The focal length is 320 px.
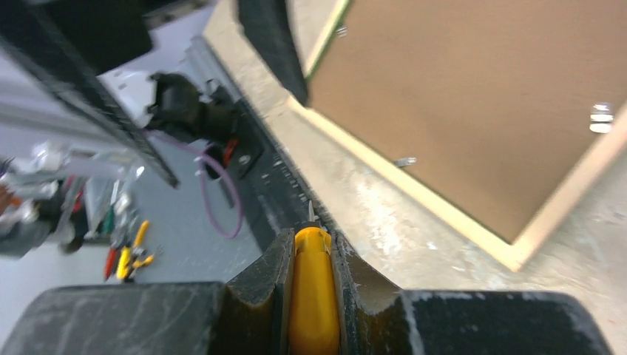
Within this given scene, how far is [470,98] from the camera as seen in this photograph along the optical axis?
0.960ft

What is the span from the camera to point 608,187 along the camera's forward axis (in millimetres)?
231

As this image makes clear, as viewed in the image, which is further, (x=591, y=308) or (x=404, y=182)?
(x=404, y=182)

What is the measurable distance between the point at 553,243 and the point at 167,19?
0.309 meters

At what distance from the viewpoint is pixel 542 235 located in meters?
0.237

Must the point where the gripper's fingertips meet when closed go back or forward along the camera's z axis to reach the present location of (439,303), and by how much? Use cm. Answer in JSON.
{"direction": "back", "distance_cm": 11.5}

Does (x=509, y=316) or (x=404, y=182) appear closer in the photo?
(x=509, y=316)

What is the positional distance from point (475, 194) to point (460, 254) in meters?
0.056

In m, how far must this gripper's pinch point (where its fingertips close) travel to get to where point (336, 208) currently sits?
0.242

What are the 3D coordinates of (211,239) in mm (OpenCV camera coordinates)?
(-189, 100, 559)

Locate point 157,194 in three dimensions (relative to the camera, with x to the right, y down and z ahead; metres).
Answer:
(-0.370, 0.029, 0.728)

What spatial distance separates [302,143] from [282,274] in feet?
1.186

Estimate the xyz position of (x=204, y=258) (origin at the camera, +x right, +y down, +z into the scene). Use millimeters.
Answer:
(-203, 135, 565)

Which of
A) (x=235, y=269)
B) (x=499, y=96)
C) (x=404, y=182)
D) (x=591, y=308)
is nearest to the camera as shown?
(x=591, y=308)

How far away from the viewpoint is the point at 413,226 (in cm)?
32.3

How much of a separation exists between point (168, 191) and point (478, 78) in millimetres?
630

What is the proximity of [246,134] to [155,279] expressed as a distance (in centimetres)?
39.4

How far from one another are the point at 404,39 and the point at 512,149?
0.543ft

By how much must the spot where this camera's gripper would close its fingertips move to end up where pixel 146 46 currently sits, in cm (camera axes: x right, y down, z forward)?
(-9.3, -10.0, 2.6)

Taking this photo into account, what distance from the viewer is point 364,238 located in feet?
1.174

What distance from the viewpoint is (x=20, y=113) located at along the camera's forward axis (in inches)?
24.21

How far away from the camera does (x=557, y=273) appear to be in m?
0.243

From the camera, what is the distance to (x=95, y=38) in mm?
151

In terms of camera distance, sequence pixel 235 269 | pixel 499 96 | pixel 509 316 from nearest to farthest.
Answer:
pixel 509 316 < pixel 499 96 < pixel 235 269

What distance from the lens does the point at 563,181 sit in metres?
0.240

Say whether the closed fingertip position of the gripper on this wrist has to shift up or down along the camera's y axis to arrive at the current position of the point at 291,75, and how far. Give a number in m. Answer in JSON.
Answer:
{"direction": "up", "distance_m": 0.086}

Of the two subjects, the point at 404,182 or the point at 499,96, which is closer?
the point at 499,96
